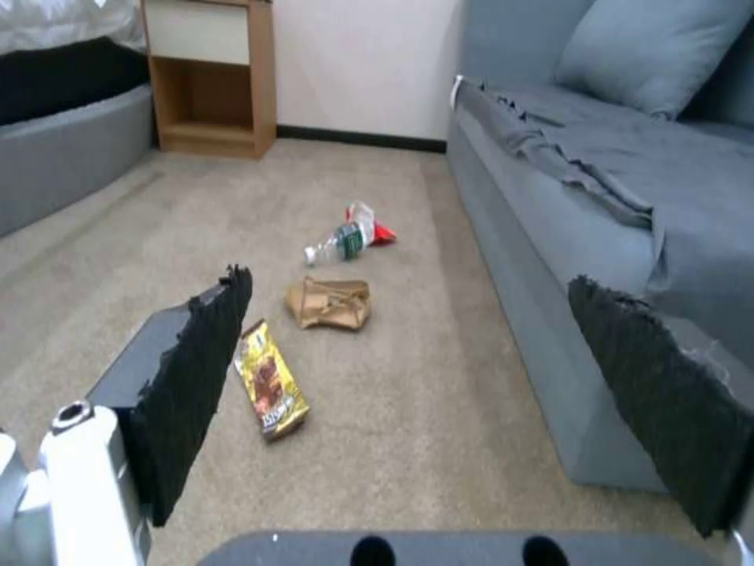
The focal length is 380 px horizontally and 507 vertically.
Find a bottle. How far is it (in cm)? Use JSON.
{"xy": [352, 237], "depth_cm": 98.0}
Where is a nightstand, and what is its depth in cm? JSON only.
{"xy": [210, 45], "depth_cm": 139.9}
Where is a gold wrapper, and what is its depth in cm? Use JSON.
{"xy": [281, 407], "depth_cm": 60.5}
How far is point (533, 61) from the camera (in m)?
1.53
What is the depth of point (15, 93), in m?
0.95
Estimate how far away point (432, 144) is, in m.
1.84
